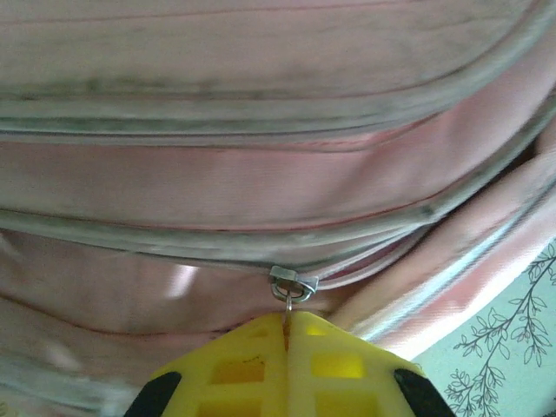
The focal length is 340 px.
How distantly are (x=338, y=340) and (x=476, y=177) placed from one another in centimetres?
7.4

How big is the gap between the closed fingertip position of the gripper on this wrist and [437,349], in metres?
0.091

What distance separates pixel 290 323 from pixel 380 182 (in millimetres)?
53

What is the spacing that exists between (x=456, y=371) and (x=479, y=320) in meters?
0.025

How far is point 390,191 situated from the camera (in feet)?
0.356

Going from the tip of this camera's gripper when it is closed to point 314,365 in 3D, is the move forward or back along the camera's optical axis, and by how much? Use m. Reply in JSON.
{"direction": "back", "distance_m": 0.023}

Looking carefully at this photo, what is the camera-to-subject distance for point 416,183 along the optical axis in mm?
109

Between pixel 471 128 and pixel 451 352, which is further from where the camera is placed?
pixel 451 352

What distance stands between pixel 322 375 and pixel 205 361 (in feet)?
0.083

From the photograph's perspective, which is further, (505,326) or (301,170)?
(505,326)

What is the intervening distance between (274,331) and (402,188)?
0.199ft

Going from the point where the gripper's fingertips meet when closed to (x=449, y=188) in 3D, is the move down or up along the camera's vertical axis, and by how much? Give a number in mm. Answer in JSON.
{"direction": "up", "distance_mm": 41}

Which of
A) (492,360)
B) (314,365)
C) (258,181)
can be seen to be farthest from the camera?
(492,360)

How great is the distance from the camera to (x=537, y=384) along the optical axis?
0.473 ft

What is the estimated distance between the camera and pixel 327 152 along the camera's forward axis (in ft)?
0.355

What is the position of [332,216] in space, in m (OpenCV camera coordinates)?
(0.017, 0.002, 0.109)

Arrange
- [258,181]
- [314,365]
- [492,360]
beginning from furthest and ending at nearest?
[492,360]
[258,181]
[314,365]

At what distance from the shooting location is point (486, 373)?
14.6 centimetres

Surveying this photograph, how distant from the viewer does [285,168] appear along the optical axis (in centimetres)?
10.7

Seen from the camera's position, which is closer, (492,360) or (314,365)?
(314,365)

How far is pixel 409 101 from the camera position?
4.19 inches

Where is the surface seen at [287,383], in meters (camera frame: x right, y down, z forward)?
(0.001, 0.032, 0.061)

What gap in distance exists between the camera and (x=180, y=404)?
0.056m

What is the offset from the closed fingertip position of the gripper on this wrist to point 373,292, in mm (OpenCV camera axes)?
(29, -6, 20)

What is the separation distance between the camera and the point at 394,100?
0.348 feet

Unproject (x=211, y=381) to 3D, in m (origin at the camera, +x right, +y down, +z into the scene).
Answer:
(-0.014, 0.034, 0.066)
